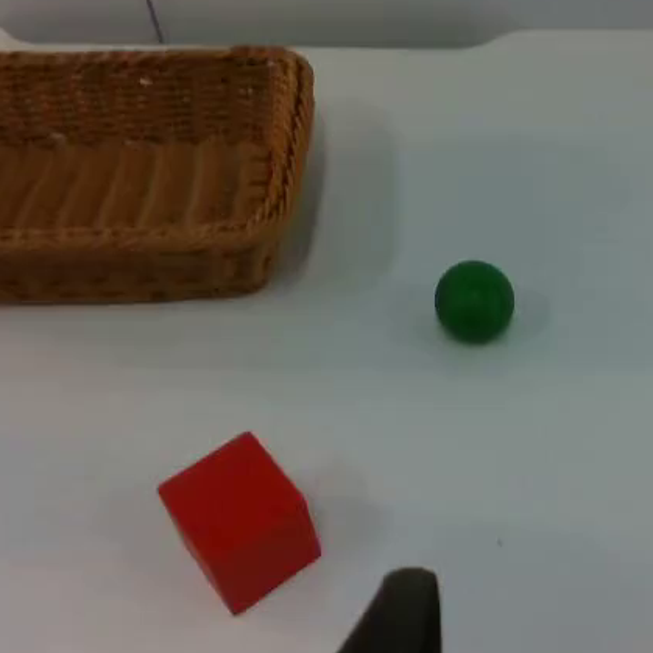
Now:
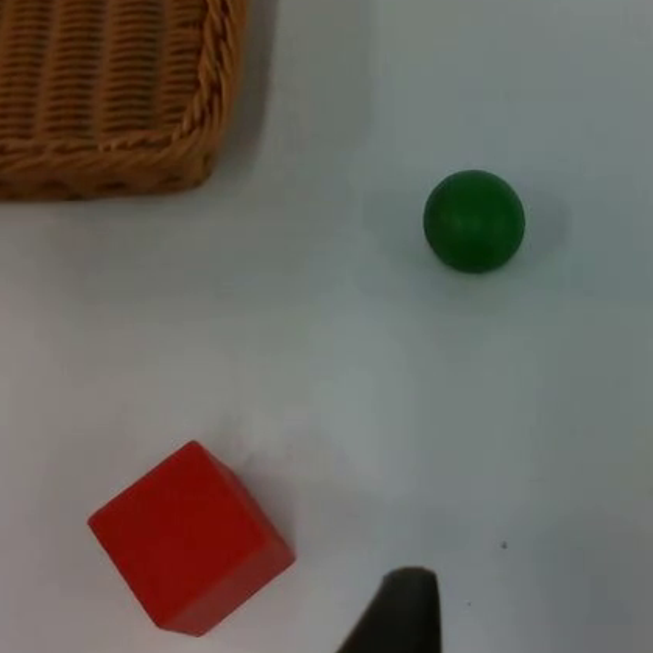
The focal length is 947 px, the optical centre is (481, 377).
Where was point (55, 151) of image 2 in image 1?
[156, 234]
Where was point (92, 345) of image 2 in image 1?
[162, 399]
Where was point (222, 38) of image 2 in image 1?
[287, 168]
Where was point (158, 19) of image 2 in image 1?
[234, 179]
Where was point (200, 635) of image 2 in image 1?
[242, 612]
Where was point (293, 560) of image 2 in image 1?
[319, 555]
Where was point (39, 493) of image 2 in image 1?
[107, 507]
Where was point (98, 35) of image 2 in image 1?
[188, 189]
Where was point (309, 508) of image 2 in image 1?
[336, 515]
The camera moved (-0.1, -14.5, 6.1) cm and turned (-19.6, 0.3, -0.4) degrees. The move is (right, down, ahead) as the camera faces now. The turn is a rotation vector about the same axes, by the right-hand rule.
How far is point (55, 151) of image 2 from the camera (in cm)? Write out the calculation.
Same point in image 1: (156, 234)
Lens distortion: small
Without the rotation = (156, 234) rotated by (19.6, -0.3, 0.4) degrees = (113, -134)
Shift in y = -134 − 151 = -285 px
Pixels from centre = -134 − 377 = -511 px
Depth = (focal length × move down − pixels from centre × move ahead) ÷ shift = (947 × (-14.5) − (-511) × 6.1) ÷ (-285) = (-13731.5 − (-3117.1)) ÷ (-285) = -10614.4 ÷ (-285) = 37.2 cm
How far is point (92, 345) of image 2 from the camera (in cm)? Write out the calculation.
Same point in image 1: (162, 399)
Lens distortion: small
Without the rotation = (162, 399) rotated by (19.6, -0.3, 0.4) degrees = (140, 62)
Shift in y = 62 − 345 = -283 px
Pixels from centre = 62 − 377 = -315 px
Depth = (focal length × move down − pixels from centre × move ahead) ÷ shift = (947 × (-14.5) − (-315) × 6.1) ÷ (-283) = (-13731.5 − (-1921.5)) ÷ (-283) = -11810 ÷ (-283) = 41.7 cm
